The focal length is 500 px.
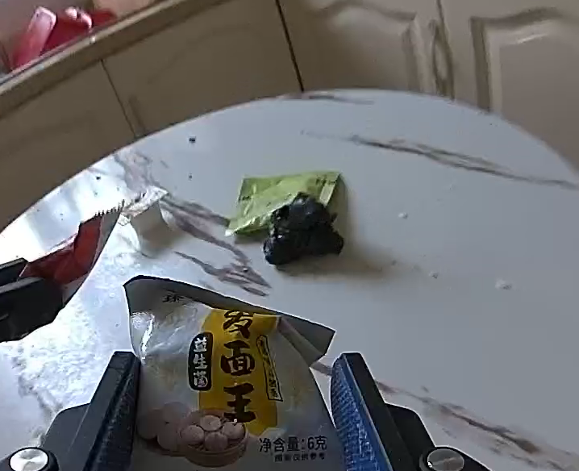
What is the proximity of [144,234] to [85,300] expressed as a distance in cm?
7.8

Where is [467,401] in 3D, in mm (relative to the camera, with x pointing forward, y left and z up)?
(215, -85, -77)

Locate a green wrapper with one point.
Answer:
(278, 198)

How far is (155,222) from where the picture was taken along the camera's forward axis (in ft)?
1.305

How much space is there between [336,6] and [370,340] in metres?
0.812

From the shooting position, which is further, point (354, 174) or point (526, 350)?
point (354, 174)

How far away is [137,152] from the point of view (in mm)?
530

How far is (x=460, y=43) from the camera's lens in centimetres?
76.7

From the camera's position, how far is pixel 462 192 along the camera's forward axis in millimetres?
338

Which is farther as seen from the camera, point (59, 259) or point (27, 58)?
point (27, 58)

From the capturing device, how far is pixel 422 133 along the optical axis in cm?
41.5

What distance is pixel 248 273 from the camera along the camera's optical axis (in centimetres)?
32.4

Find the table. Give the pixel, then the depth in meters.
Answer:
(480, 303), 0.259 meters

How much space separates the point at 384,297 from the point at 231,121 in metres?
0.320

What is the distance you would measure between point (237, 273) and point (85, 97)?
0.601 m

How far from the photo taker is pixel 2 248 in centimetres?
44.0

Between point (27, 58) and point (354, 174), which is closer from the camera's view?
point (354, 174)

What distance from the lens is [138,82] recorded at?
32.75 inches

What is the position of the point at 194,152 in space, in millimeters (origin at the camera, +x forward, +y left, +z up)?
(489, 94, 83)
